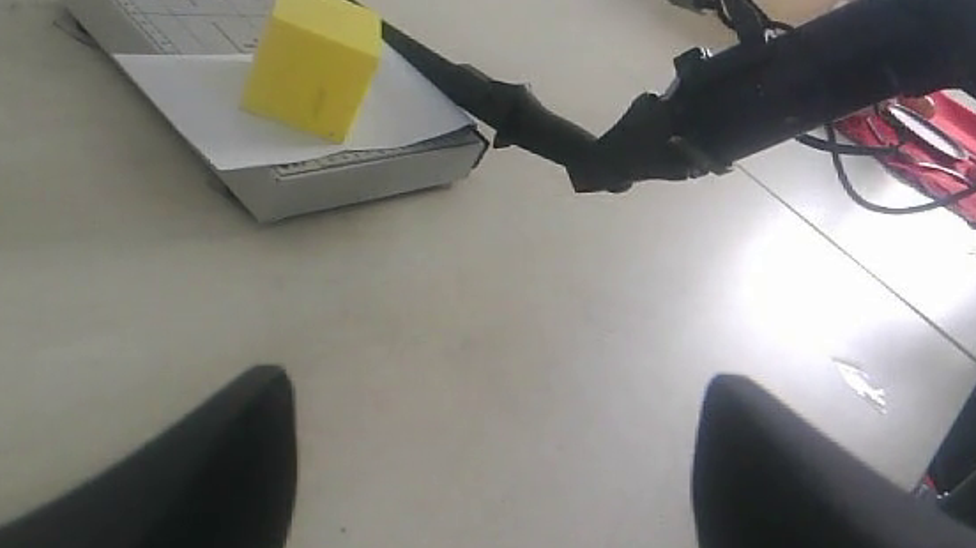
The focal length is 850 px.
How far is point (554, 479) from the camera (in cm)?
42.3
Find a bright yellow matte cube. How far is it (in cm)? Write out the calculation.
Location: (322, 41)
Endpoints: (261, 41), (370, 82)
Apparent size = √((370 − 261)² + (82 − 41)²) = 116 px
Physical size ≈ 6.0 cm
Depth = focal length × physical size / apparent size = 850 × 6.0 / 116 = 44.0 cm
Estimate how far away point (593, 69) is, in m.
0.904
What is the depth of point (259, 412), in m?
0.101
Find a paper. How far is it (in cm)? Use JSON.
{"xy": [191, 87], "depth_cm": 46.9}
